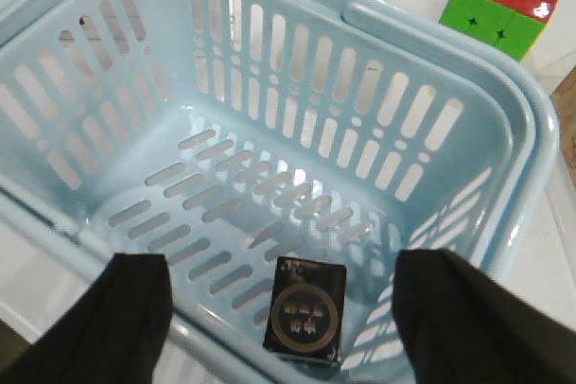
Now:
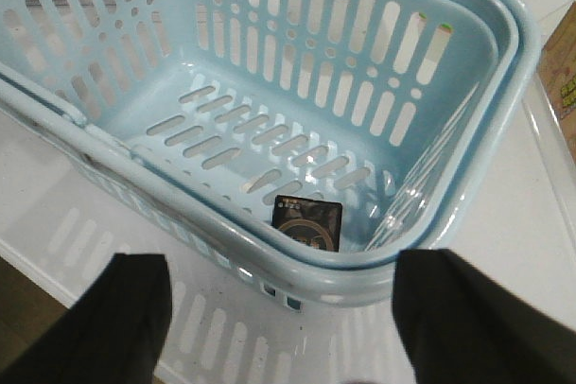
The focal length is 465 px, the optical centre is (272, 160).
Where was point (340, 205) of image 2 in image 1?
[343, 268]
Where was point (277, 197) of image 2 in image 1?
[279, 258]
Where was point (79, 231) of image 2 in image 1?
[76, 290]
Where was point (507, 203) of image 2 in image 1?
[515, 259]
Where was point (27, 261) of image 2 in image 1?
[24, 324]
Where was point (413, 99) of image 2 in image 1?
[421, 162]
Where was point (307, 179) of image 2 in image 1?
[310, 233]
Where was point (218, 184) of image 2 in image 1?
[219, 239]
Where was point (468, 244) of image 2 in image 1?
hidden
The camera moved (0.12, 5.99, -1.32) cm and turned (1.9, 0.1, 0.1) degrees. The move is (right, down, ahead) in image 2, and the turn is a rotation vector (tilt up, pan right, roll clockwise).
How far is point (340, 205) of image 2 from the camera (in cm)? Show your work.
In image 1: (343, 268)
Lens distortion: small
Without the rotation = (343, 268) rotated by (-1.9, -0.1, -0.1) degrees = (343, 284)
Disparity in y = 284 - 205 = 79 px
Pixels from centre = 284 - 160 = 124 px
Depth = (focal length * move down - pixels from centre * move ahead) / disparity = (465 * 5.99 - 124 * (-1.32)) / 79 = (2785.35 - (-163.68)) / 79 = 2949.03 / 79 = 37.3 cm
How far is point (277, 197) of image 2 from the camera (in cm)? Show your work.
In image 1: (279, 258)
Lens distortion: small
Without the rotation = (279, 258) rotated by (-1.9, -0.1, -0.1) degrees = (278, 274)
Disparity in y = 274 - 197 = 77 px
Pixels from centre = 274 - 160 = 114 px
Depth = (focal length * move down - pixels from centre * move ahead) / disparity = (465 * 5.99 - 114 * (-1.32)) / 77 = (2785.35 - (-150.48)) / 77 = 2935.83 / 77 = 38.1 cm
